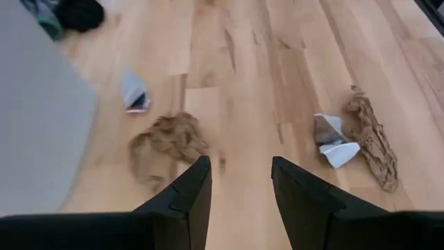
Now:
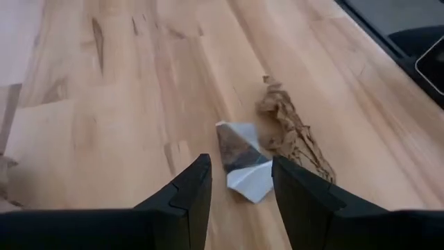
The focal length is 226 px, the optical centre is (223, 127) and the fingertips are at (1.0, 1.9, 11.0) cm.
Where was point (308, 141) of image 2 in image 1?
[380, 135]
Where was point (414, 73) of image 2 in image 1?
out of view
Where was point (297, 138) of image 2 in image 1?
[371, 132]
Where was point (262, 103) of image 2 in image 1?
[348, 105]
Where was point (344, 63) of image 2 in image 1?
[426, 82]
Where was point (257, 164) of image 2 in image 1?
[339, 144]
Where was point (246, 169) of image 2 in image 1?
[332, 145]
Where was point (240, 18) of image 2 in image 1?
[336, 35]
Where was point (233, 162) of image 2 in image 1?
[322, 141]
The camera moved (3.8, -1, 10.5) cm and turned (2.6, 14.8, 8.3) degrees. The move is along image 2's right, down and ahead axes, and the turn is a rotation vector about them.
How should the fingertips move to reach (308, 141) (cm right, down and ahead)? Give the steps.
In image 1: (380, 135)
Lens distortion: small, but the shift is too small to rely on once the turn is undone
Depth ≈ 16.6 cm
Right of the camera = (x - centre x) * depth / focal length = (308 - 223) * 16.6 / 226 = 6.2 cm
Down from the camera = (y - centre y) * depth / focal length = (141 - 127) * 16.6 / 226 = 1.0 cm
Offset = (right, down, depth) - fingertips = (6.2, 1.0, 16.6) - (1.0, 1.9, 11.0) = (5.2, -0.9, 5.6) cm
Between the fingers? no
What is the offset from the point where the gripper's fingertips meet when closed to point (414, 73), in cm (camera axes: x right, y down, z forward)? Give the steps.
In image 1: out of view, so can't triangulate
Depth ≈ 21.5 cm
Right of the camera ≈ 18.4 cm
Down from the camera ≈ -5.2 cm
Offset = (right, down, depth) - fingertips = (18.4, -5.2, 21.5) - (1.0, 1.9, 11.0) = (17.4, -7.1, 10.5) cm
Between the fingers? no
